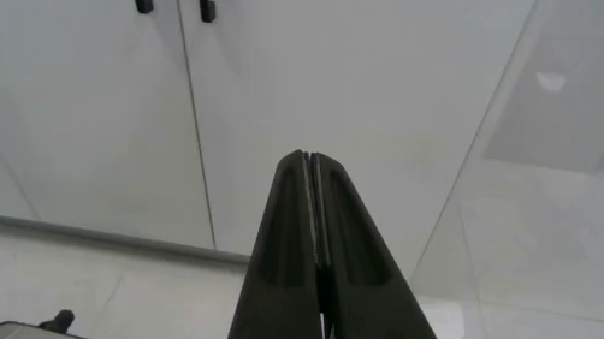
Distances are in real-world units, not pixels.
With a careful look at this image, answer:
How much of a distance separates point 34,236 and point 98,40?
0.642 m

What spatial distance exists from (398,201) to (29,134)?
0.647 meters

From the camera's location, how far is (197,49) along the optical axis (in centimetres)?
51.2

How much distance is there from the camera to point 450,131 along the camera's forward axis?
0.555 meters

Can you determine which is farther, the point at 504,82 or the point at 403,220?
the point at 403,220

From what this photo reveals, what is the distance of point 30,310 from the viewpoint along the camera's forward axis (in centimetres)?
78.5

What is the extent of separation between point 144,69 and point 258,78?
0.162m

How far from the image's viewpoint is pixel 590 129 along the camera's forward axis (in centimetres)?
58.9

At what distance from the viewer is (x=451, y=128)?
21.71 inches

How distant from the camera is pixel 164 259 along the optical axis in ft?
2.921

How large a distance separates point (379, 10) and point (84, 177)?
0.597m

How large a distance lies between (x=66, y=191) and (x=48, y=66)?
298mm

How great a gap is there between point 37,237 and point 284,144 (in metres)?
0.717

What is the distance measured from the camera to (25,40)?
53.3 cm

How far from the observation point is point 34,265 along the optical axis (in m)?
0.860

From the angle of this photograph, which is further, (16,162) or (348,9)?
(16,162)

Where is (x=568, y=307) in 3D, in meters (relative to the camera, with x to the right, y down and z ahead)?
(0.552, 0.286, 0.837)

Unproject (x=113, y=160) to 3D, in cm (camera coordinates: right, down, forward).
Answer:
(-33.3, -1.6, 67.7)

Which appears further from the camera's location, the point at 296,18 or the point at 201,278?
the point at 201,278

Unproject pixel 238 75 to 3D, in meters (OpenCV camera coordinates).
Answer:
(-0.086, -0.128, 0.531)

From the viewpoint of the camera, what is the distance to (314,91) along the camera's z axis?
0.536 meters
